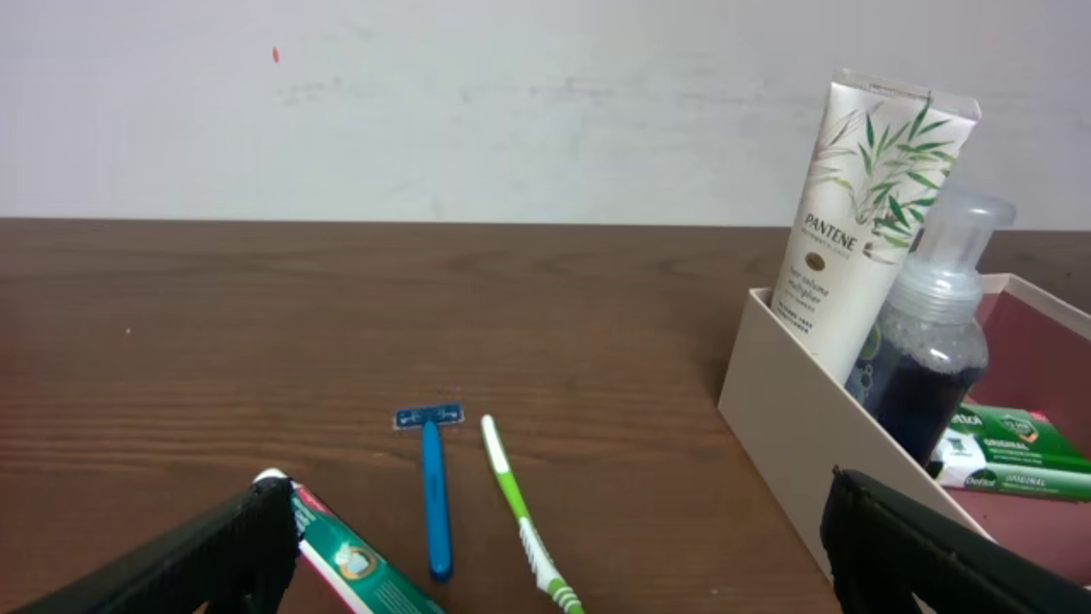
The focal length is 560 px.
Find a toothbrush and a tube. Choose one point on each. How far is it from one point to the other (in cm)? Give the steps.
Toothbrush: pixel (551, 582), depth ≈ 24.8 cm
Tube: pixel (895, 127), depth ≈ 23.6 cm
Offset across the image ≈ 25.0 cm
Depth offset = 24.8 − 23.6 = 1.2 cm
Distance = √(offset across the image² + depth offset²) = √(25.0² + 1.2²) = 25.0 cm
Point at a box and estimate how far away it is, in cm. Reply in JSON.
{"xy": [805, 428], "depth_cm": 27.5}
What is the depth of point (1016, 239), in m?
0.645
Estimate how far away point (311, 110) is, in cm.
53.7
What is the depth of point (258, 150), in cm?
55.4
